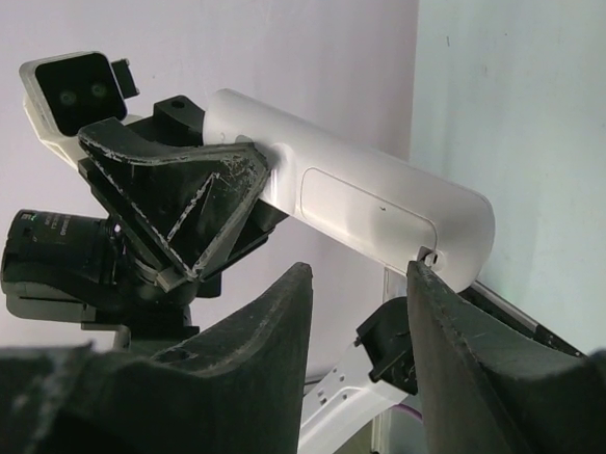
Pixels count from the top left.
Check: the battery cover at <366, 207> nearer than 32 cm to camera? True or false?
True
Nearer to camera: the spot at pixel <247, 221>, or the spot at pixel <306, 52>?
The spot at pixel <247, 221>
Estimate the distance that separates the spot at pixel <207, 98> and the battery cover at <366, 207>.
52.1 cm
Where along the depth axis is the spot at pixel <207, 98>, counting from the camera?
63.9 cm
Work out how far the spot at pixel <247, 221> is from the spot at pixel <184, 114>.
7.5 cm
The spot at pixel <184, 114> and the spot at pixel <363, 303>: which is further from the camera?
The spot at pixel <363, 303>
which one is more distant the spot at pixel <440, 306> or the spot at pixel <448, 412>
The spot at pixel <440, 306>
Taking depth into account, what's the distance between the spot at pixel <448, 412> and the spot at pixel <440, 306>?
2.7 cm
